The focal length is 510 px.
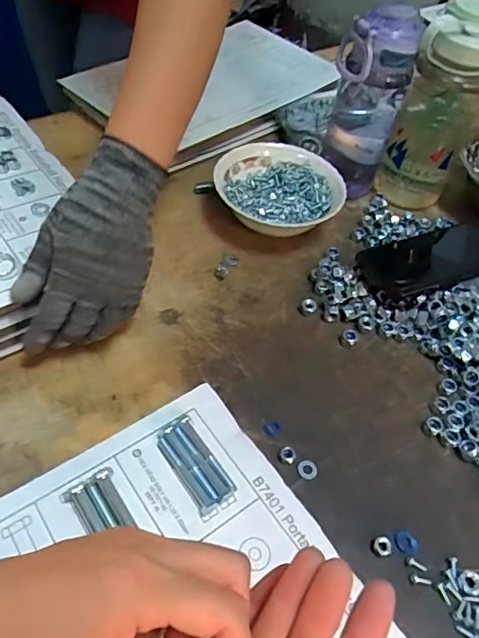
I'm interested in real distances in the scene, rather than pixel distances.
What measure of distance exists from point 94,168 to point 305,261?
0.858ft

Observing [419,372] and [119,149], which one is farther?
[419,372]

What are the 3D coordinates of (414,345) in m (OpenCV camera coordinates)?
(0.177, 0.026, 0.520)

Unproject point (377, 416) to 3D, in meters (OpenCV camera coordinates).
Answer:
(0.125, 0.088, 0.464)

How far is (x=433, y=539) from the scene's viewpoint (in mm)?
396

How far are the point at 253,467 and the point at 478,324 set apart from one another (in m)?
0.268

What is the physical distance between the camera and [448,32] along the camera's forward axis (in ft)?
1.718

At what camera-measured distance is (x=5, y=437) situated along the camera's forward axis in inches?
16.19

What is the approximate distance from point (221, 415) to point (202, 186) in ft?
1.014

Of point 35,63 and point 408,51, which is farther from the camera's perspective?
point 35,63

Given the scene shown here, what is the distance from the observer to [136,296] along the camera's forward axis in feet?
1.469

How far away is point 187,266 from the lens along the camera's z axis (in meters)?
0.553

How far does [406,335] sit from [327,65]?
1.775 ft

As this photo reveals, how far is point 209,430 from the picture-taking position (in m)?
0.430

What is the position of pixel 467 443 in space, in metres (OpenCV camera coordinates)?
(0.198, 0.109, 0.446)

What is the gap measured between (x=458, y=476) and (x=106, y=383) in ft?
1.023

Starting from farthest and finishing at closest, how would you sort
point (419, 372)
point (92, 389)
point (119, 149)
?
point (419, 372) → point (92, 389) → point (119, 149)

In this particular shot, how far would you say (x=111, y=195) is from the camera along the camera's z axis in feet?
1.338

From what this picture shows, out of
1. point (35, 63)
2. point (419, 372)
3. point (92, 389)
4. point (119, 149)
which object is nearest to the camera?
point (119, 149)

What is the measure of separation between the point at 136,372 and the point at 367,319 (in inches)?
9.28

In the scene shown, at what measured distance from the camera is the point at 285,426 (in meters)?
0.446

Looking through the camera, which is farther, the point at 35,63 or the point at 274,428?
the point at 35,63

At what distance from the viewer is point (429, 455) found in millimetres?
444
